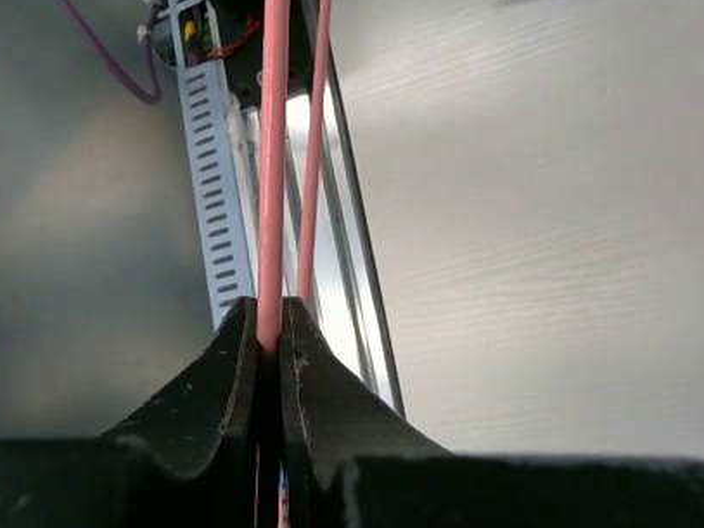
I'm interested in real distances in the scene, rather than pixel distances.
1. Quick check: how far is the spot at (334, 19) from the spot at (563, 109)? Don't use digits.
Eighteen centimetres
2. what depth is the spot at (609, 54) at
Don't use digits.
Forty-two centimetres
3. how far the spot at (609, 54) from the spot at (545, 450)
Don't use digits.
Twenty-four centimetres
4. If I'm looking through this camera, how far away is the spot at (545, 450)? Don't use digits.
Forty-two centimetres
5. Please tell me the depth of the spot at (108, 21) as seen from the camera. Don't use digits.
Fifty-eight centimetres
6. Is the spot at (563, 109) more distant from the camera than 94 centimetres?
No
